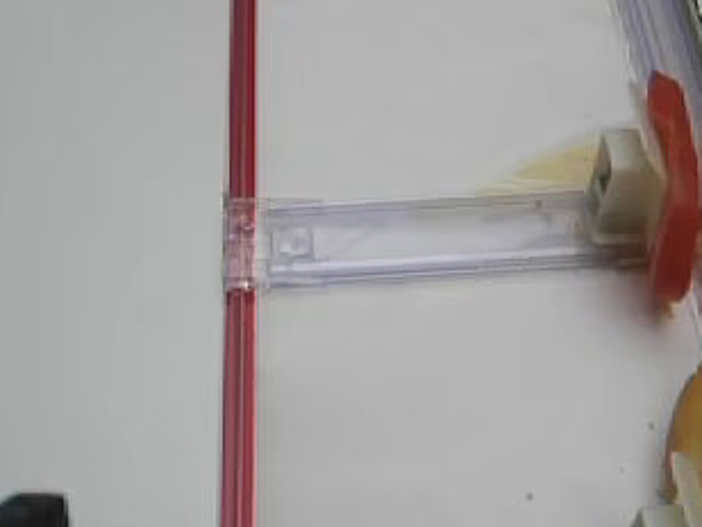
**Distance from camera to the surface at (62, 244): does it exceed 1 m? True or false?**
false

